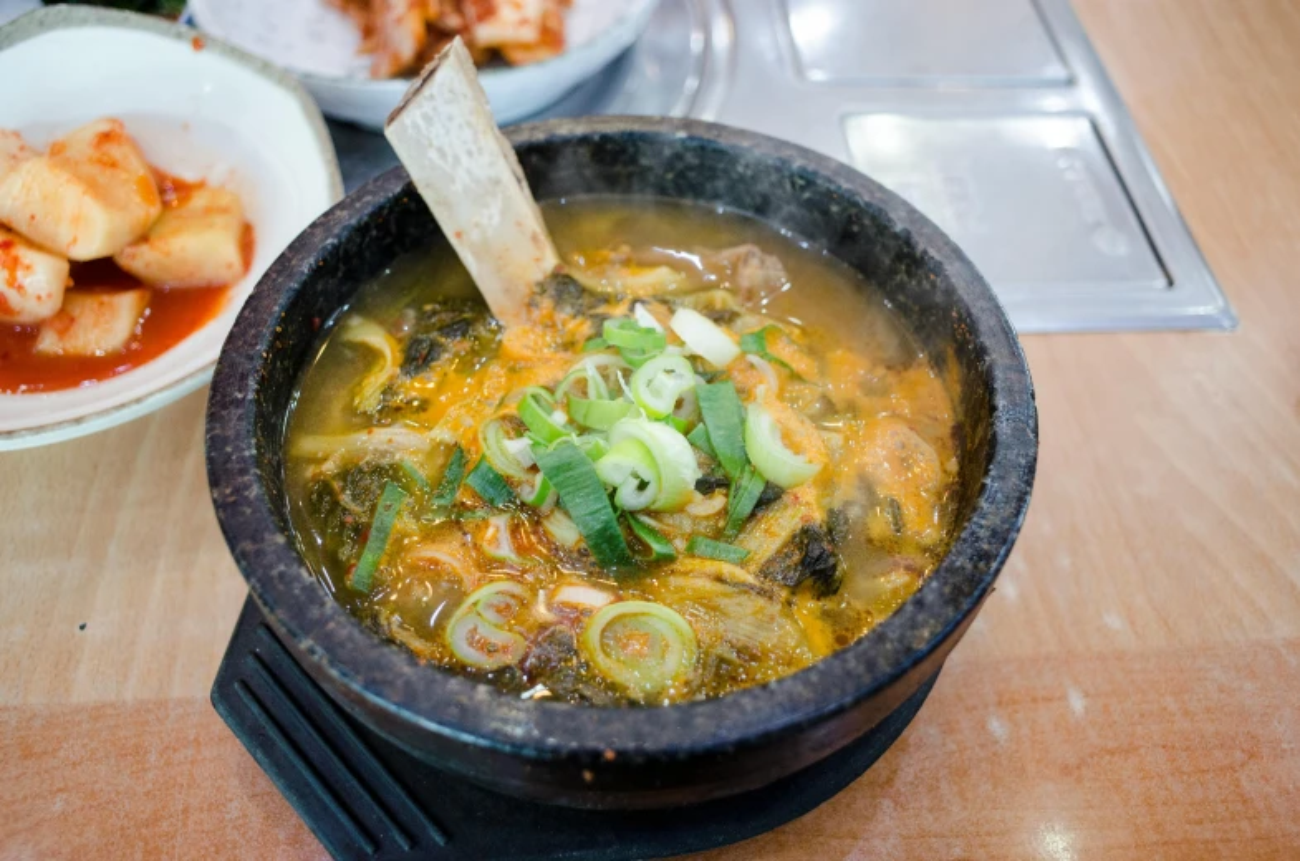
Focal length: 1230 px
> What's the end-to-end length of the sliced green onion at pixel (x=585, y=502)?
Around 0.031 meters.
> Grasp planning: width of the sliced green onion at pixel (x=585, y=502)?
Around 0.009 meters.
